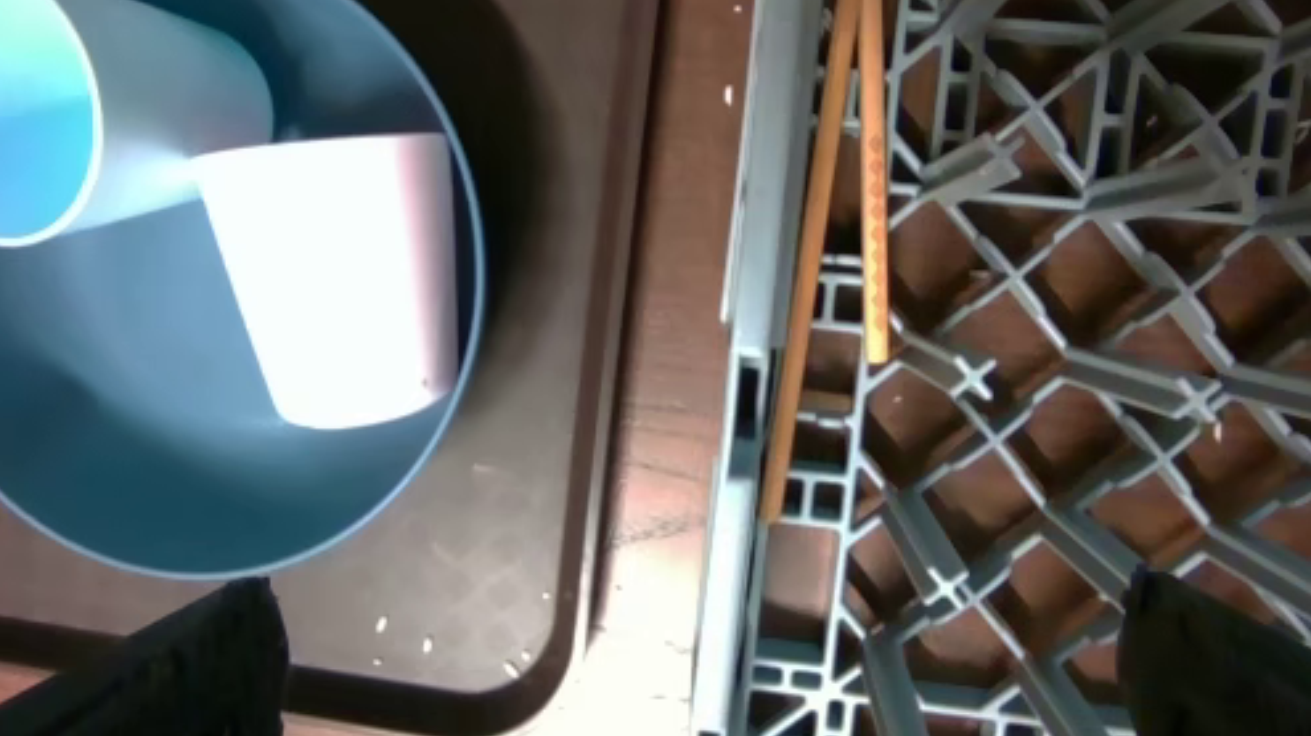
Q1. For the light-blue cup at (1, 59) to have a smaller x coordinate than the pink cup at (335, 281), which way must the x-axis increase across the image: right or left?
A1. right

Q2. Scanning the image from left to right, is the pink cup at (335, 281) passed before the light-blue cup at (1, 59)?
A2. no

